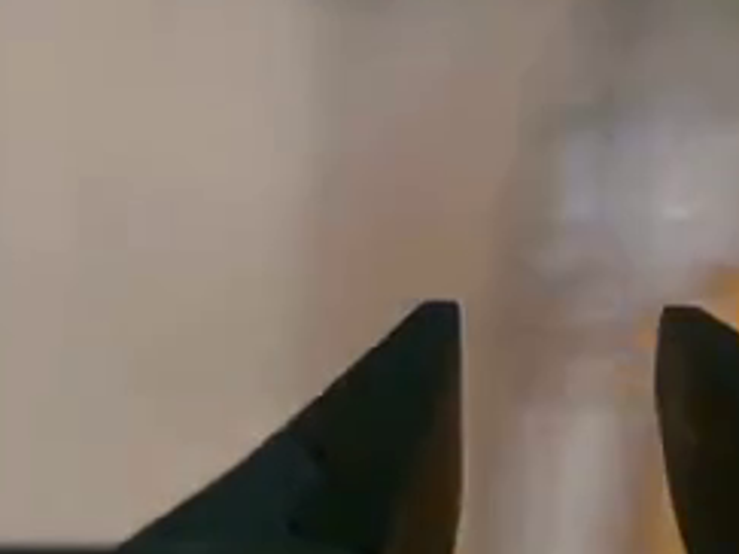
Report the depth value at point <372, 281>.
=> 20.8 centimeters
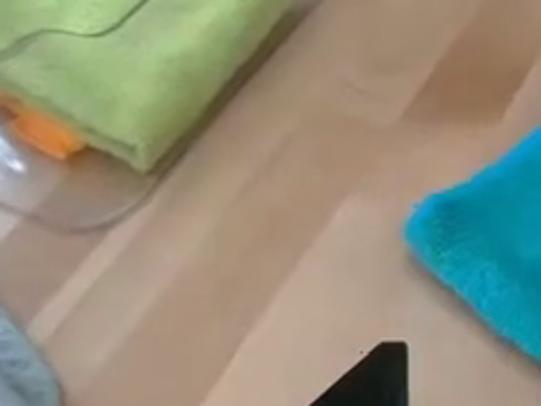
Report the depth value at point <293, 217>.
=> 34.4 centimeters
